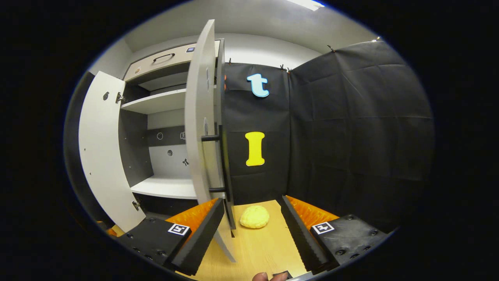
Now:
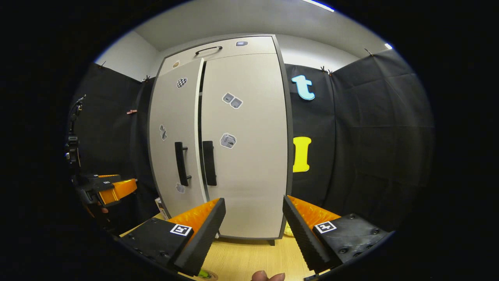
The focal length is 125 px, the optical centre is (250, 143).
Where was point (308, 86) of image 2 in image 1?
[263, 83]
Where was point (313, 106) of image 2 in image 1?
[267, 103]
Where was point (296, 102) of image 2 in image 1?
[250, 99]
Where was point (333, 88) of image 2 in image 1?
[289, 85]
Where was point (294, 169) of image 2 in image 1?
[249, 163]
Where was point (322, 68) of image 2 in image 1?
[281, 66]
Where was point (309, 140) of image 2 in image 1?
[263, 134]
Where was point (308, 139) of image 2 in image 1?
[262, 134]
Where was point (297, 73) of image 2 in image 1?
[254, 72]
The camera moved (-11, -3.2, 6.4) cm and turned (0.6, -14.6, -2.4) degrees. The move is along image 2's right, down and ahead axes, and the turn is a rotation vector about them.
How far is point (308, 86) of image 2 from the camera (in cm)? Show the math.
Match in image 1: (263, 83)
Lens distortion: too large to triangulate
Depth ≈ 97.0 cm
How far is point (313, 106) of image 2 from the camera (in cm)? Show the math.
Match in image 1: (267, 103)
Lens distortion: too large to triangulate
Depth ≈ 96.9 cm
